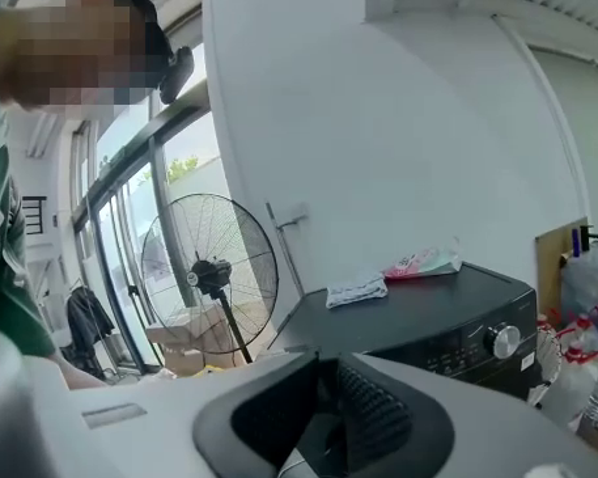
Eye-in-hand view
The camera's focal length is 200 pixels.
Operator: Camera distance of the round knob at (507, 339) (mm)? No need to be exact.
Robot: 192
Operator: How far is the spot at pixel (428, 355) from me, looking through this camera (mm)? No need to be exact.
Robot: 244
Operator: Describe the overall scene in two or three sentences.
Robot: The view looks past a gripper into a bright room with white walls and tall glass doors or windows. A dark appliance with a control panel stands against the wall, and a large fan on a stand is near the glass. A person is partly visible on the left, and there are plastic bottles on the right.
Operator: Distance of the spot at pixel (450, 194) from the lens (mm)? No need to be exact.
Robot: 848
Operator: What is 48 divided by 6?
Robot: It is 8.
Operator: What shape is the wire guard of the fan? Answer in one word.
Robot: Round
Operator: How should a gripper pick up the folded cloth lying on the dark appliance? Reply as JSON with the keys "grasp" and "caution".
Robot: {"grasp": "pinch the folded layers together from above and lift slowly", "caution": "avoid bumping the plastic package beside it"}
